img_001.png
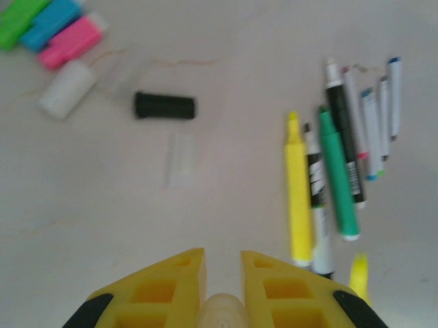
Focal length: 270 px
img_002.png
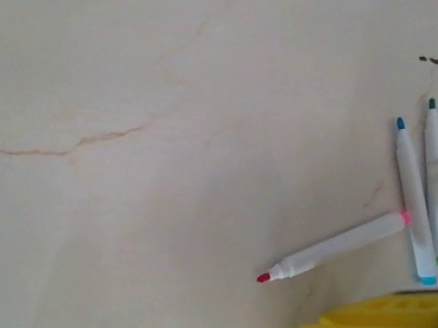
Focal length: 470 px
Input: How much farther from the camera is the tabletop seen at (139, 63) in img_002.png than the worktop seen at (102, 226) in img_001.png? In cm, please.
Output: 3.1 centimeters
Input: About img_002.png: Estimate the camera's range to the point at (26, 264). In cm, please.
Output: 16.7 centimeters
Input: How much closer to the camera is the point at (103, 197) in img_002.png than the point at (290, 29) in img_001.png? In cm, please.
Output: 4.7 centimeters
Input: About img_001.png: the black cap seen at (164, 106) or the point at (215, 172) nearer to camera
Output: the black cap seen at (164, 106)
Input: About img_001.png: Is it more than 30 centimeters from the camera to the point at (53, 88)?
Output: no
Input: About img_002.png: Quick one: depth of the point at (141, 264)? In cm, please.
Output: 18.4 centimeters
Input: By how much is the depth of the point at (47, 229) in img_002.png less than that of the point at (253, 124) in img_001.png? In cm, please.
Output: 3.7 centimeters
